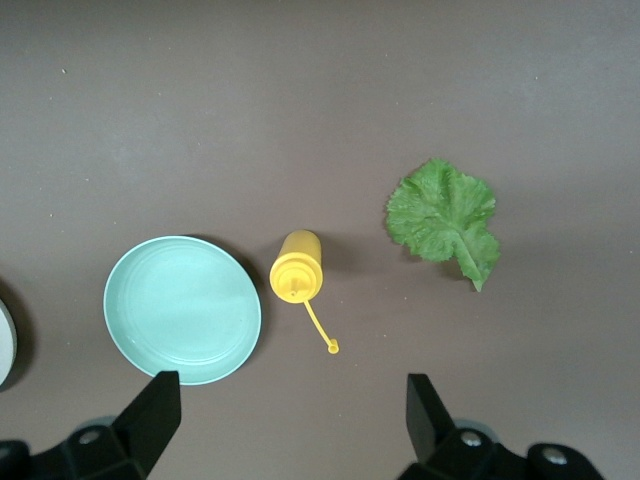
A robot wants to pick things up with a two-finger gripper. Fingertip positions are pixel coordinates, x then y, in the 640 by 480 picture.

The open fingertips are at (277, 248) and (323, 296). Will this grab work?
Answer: Yes

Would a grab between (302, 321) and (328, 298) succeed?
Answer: Yes

